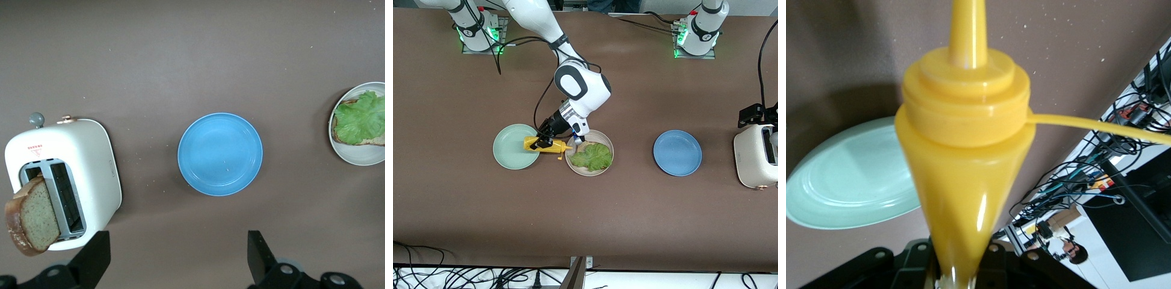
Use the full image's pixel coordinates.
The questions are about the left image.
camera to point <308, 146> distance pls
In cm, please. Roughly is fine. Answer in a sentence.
Relative to the camera, point <308, 146> sits at a depth of 57 cm.
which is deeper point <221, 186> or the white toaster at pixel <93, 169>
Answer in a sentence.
Between point <221, 186> and the white toaster at pixel <93, 169>, the greater distance from the camera belongs to point <221, 186>.
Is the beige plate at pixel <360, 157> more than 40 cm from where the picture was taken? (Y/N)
Y
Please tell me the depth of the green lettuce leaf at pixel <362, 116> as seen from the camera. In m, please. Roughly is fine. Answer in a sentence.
In this image, the depth of the green lettuce leaf at pixel <362, 116> is roughly 0.53 m.
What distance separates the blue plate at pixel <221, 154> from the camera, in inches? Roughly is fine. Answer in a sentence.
The z-distance from the camera to the blue plate at pixel <221, 154> is 22 in.
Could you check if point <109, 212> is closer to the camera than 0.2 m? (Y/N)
N
